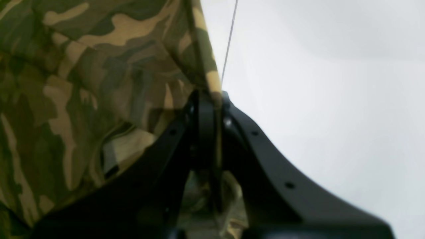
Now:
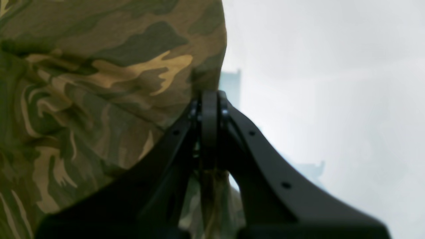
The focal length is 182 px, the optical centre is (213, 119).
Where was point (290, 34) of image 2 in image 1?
[327, 20]
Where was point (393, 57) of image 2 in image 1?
[390, 54]
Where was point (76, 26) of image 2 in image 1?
out of view
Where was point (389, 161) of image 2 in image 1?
[383, 137]
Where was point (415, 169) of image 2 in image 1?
[399, 147]
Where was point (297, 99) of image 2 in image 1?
[325, 71]
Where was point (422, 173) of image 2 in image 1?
[404, 152]
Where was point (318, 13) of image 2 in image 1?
[347, 10]
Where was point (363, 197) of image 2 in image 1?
[362, 168]
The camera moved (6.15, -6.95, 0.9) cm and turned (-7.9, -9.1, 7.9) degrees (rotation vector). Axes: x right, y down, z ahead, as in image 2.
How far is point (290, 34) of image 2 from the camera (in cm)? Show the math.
In image 1: (327, 20)
Lens distortion: small
With the camera's turn undone = (327, 20) rotated by (7.9, 9.1, -7.9) degrees = (367, -53)
Disparity in y = -53 − 34 = -87 px
Pixels from centre = -53 − 119 = -172 px
Depth = (focal length × move down − pixels from centre × move ahead) ÷ disparity = (182 × (-6.95) − (-172) × 0.9) ÷ (-87) = (-1264.9 − (-154.8)) ÷ (-87) = -1110.1 ÷ (-87) = 12.8 cm
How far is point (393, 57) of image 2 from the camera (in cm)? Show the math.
In image 1: (390, 54)
Lens distortion: small
With the camera's turn undone = (390, 54) rotated by (7.9, 9.1, -7.9) degrees = (460, -27)
Disparity in y = -27 − 57 = -84 px
Pixels from centre = -27 − 119 = -146 px
Depth = (focal length × move down − pixels from centre × move ahead) ÷ disparity = (182 × (-6.95) − (-146) × 0.9) ÷ (-84) = (-1264.9 − (-131.4)) ÷ (-84) = -1133.5 ÷ (-84) = 13.5 cm
